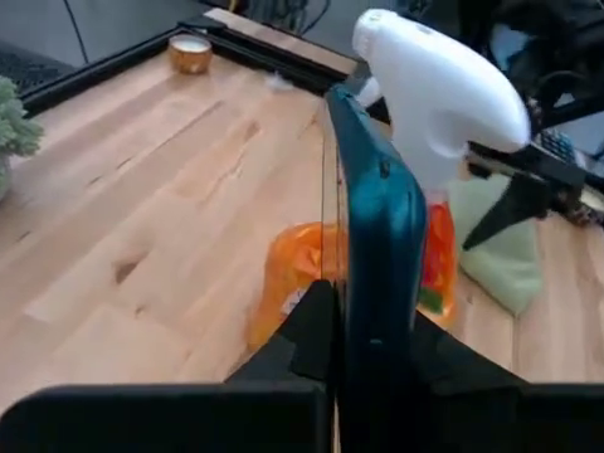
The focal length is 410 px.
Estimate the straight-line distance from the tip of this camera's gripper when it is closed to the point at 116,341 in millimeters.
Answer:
269

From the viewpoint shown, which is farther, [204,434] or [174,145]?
[174,145]

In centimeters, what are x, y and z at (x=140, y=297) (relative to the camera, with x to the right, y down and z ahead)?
(-13.7, 6.0, 34.8)

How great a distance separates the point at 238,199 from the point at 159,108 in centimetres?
19.0

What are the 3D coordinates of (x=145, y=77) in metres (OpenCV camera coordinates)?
(-0.223, -0.212, 0.585)

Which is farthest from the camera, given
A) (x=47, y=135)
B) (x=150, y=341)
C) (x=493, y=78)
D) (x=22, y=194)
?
(x=47, y=135)

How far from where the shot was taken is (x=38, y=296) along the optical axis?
1.078 ft

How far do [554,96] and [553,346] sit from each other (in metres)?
0.25

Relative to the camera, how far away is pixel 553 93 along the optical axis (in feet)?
1.08

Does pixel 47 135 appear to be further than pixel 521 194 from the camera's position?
Yes

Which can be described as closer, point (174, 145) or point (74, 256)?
point (74, 256)

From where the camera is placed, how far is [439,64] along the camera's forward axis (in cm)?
17.2

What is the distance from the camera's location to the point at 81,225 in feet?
1.26

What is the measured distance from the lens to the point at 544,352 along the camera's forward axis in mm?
400

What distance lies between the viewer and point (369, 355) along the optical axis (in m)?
0.06

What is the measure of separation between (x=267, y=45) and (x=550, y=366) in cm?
62.6

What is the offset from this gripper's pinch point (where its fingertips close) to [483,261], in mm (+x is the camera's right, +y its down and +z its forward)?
(186, 18, 330)

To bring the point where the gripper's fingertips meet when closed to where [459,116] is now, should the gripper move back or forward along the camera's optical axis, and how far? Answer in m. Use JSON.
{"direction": "forward", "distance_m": 0.067}

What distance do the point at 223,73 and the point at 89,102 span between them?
206mm

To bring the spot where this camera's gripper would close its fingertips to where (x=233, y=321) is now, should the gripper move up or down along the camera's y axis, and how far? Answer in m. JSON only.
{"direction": "down", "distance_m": 0.062}

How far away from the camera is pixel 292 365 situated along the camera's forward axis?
0.06 metres

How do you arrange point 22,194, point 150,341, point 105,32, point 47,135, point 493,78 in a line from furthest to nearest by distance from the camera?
point 105,32, point 47,135, point 22,194, point 150,341, point 493,78

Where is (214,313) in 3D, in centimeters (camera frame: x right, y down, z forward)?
(-7.5, 7.5, 35.2)

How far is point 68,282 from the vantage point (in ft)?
1.12

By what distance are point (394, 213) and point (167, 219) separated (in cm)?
38.6

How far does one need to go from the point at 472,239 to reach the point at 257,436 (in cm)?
35.3

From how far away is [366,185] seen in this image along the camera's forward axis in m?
0.06
